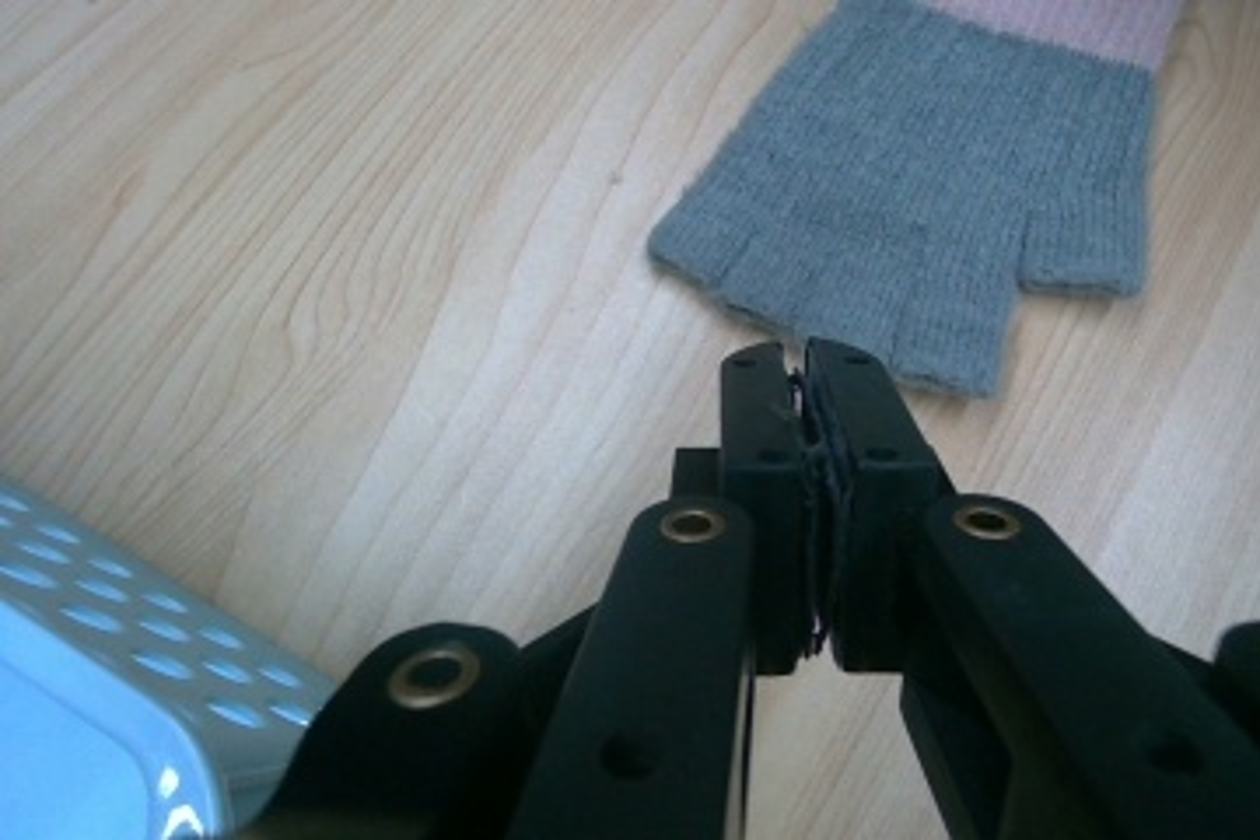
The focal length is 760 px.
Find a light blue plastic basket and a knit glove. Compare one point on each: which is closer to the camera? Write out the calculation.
Light blue plastic basket: at (162, 705), depth: about 8.7 cm
Knit glove: at (918, 183), depth: about 20.3 cm
Depths: 8.7 < 20.3
Closer to the camera: light blue plastic basket
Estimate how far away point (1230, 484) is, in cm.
17.4
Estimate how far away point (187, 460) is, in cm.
18.4
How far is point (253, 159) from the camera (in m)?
0.214
